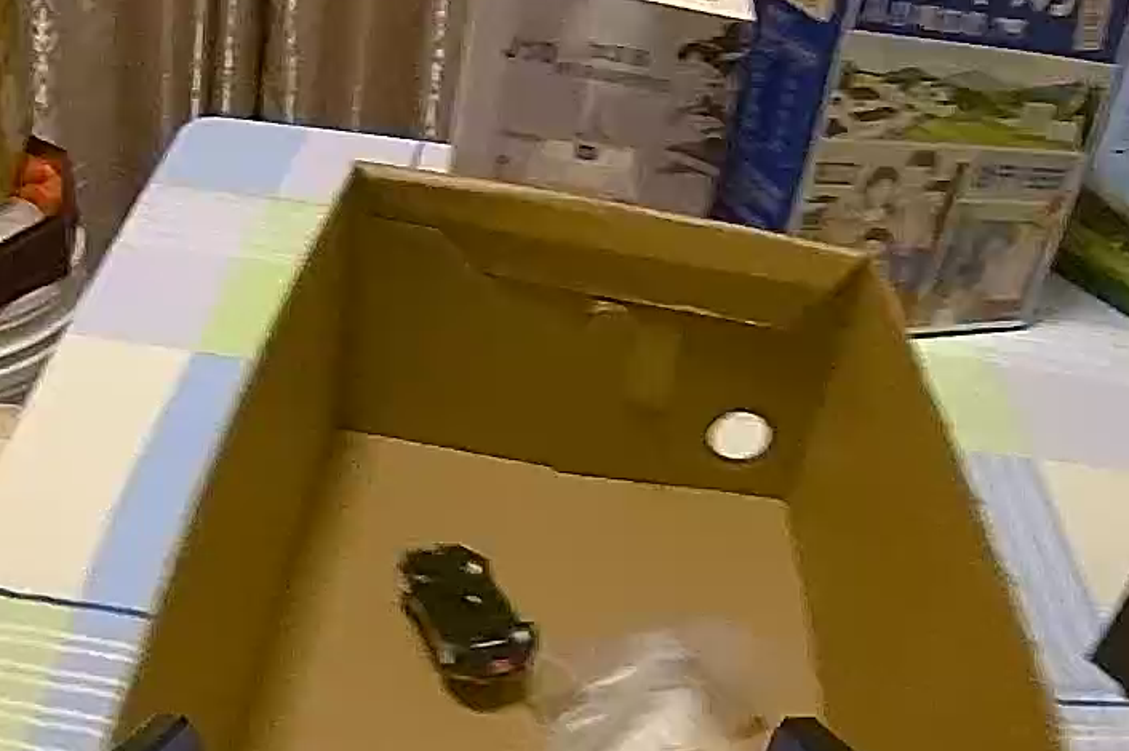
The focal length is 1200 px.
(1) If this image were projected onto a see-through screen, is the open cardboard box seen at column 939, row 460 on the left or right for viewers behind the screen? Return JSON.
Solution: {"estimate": "left"}
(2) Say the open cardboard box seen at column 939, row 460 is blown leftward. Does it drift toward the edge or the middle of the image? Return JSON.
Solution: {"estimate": "the middle"}
